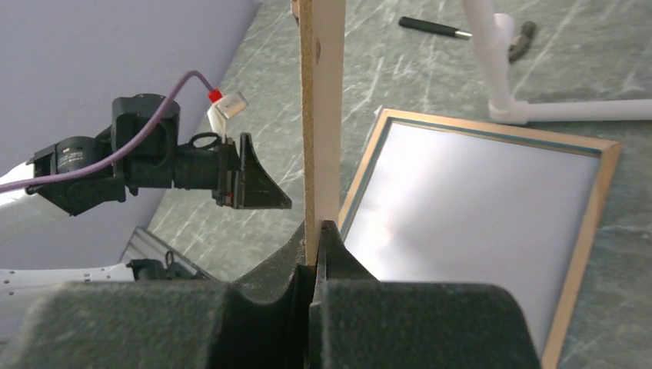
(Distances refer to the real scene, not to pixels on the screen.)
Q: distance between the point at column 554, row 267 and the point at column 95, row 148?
Roughly 57 cm
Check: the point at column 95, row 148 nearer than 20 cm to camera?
No
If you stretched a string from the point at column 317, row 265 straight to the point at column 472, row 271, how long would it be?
Roughly 43 cm
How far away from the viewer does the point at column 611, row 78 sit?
Roughly 45 cm
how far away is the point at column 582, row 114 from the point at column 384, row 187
Roughly 29 cm
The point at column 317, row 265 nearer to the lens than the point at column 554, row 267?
Yes
